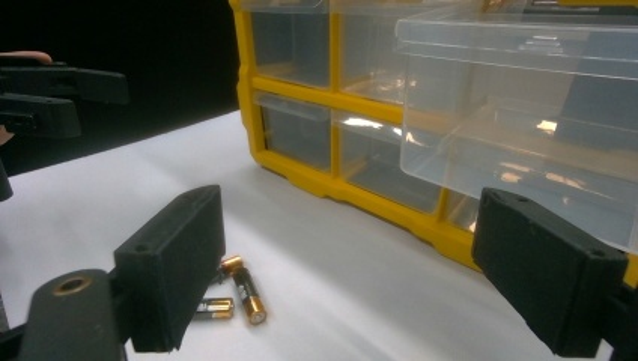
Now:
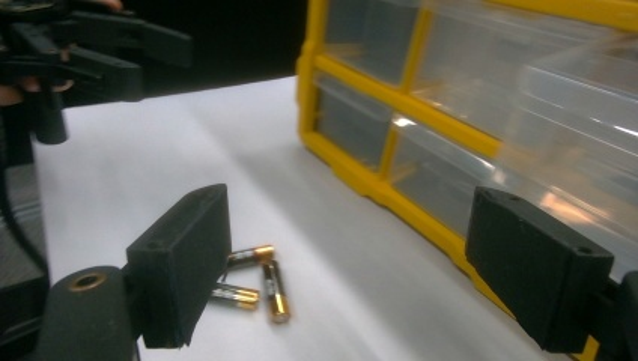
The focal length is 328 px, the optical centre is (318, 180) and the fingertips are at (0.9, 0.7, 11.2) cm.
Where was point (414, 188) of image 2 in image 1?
[367, 178]
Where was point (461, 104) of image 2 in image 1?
[391, 92]
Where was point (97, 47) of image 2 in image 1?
[27, 93]
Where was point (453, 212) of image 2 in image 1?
[407, 190]
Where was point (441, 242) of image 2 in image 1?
[401, 220]
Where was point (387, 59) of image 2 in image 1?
[318, 70]
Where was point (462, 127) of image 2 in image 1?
[395, 108]
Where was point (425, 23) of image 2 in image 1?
[337, 24]
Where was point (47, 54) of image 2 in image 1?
out of view
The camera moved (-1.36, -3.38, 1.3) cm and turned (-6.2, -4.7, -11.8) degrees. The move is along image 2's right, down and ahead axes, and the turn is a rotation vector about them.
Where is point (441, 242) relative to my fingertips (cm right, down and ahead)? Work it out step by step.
Same point in image 1: (401, 220)
Lens distortion: small
Without the rotation = (401, 220) rotated by (6.2, 4.7, 11.8) degrees = (423, 204)
Disparity in y = 204 − 242 = -38 px
Pixels from centre = 204 − 180 = 24 px
Depth = (focal length × move down − pixels from centre × move ahead) ÷ disparity = (328 × (-3.38) − 24 × 1.3) ÷ (-38) = (-1108.64 − 31.2) ÷ (-38) = -1139.84 ÷ (-38) = 30.0 cm
Right of the camera = (x − centre x) × depth ÷ focal length = (441 − 318) × 30.0 ÷ 328 = 11.2 cm
Down from the camera = (y − centre y) × depth ÷ focal length = (242 − 180) × 30.0 ÷ 328 = 5.7 cm
Offset = (right, down, depth) − fingertips = (11.2, 5.7, 30.0) − (0.9, 0.7, 11.2) = (10.3, 5.0, 18.8) cm
Is that point where the fingertips would close? no
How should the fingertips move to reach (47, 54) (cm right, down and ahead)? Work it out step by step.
Same point in image 1: out of view, so can't triangulate
Depth by eye ≈ 18.6 cm
Right of the camera = (x − centre x) × depth ÷ focal length = (47 − 318) × 18.6 ÷ 328 = -15.4 cm
Down from the camera = (y − centre y) × depth ÷ focal length = (54 − 180) × 18.6 ÷ 328 = -7.1 cm
Offset = (right, down, depth) − fingertips = (-15.4, -7.1, 18.6) − (0.9, 0.7, 11.2) = (-16.3, -7.8, 7.4) cm
Is that point where the fingertips would close? no
